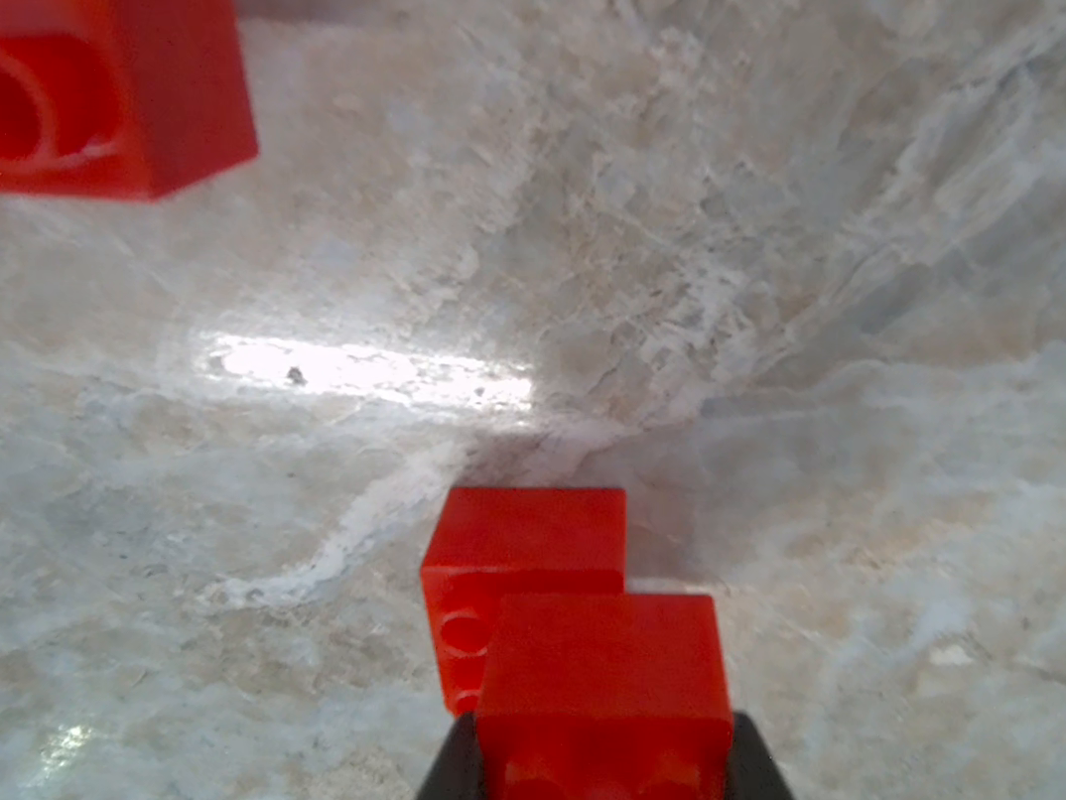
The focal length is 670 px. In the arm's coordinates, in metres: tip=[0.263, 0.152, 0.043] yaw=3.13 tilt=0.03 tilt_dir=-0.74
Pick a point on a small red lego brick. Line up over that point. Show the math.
Small red lego brick: at (602, 680)
Spot straight below the gripper: (627, 749)
Error right in the image: about -0.003 m
Error up in the image: about 0.017 m
Image right, in the arm's axes = (cos(yaw), sin(yaw)) = (cos(3.13), sin(3.13)) = (-1.000, 0.012)
Image up, in the arm's axes = (-sin(yaw), cos(yaw)) = (-0.012, -1.000)
Move = error right * image right + error up * image up = -0.003 * (-1.000, 0.012) + 0.017 * (-0.012, -1.000) = (0.003, -0.017) m
Target = tip + move = (0.263, 0.152) + (0.003, -0.017) = (0.266, 0.135) m
Distance to move = sqrt(0.003^2 + (-0.017)^2) = 0.017 m
Lined up before moving (within 0.02 m)? 0.017 < 0.02, so yes
